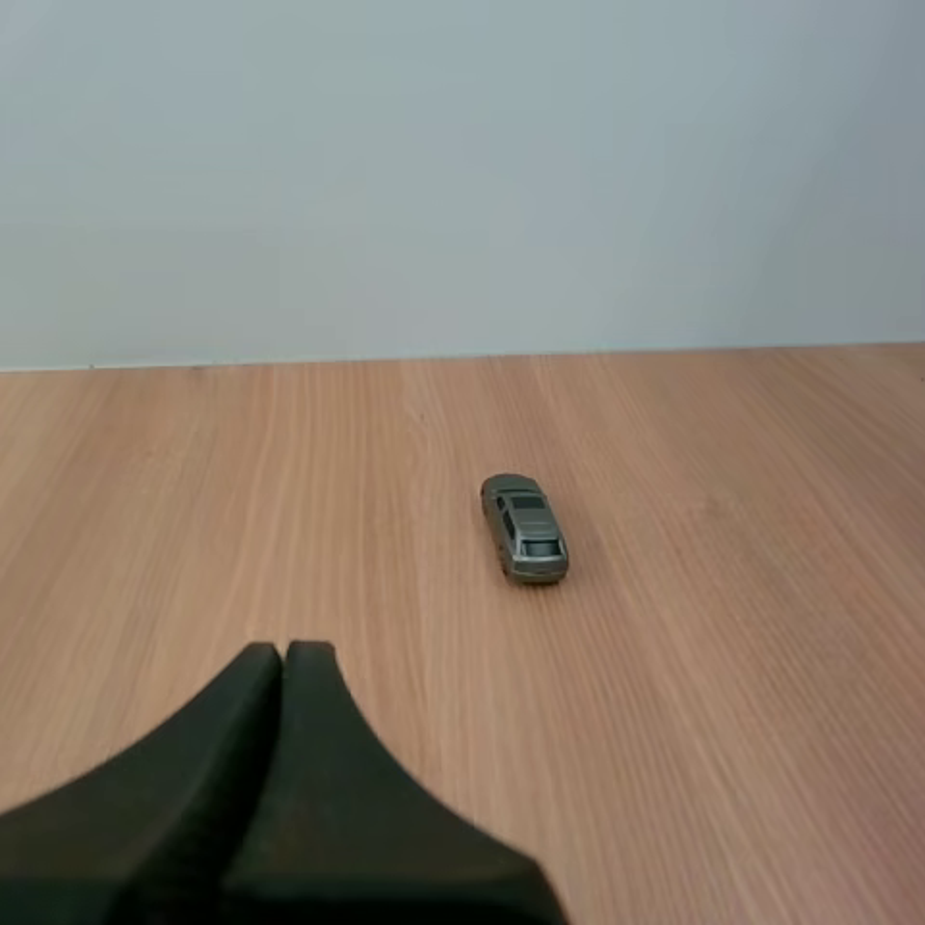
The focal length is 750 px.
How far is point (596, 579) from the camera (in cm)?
31.6
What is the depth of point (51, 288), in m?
0.461
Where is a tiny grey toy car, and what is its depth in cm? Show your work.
Position in the image: (517, 511)
Edges: (494, 539), (553, 519)
Span in the image = √((553 - 494)² + (539 - 519)²) = 62 px
Real span ≈ 2.6 cm
Depth = focal length · real span / span in the image = 750 · 2.6 / 62 = 31.5 cm
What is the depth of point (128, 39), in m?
0.380
